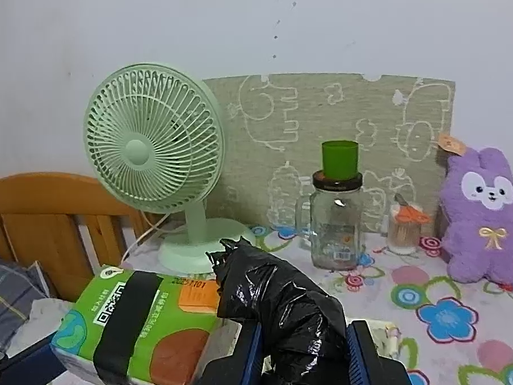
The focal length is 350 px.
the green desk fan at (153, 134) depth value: 38.5 centimeters
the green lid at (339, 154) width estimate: 4.8 centimeters
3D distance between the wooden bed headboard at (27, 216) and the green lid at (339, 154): 90.6 centimeters
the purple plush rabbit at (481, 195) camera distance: 47.4 centimeters
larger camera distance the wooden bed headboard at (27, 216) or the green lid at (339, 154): the wooden bed headboard
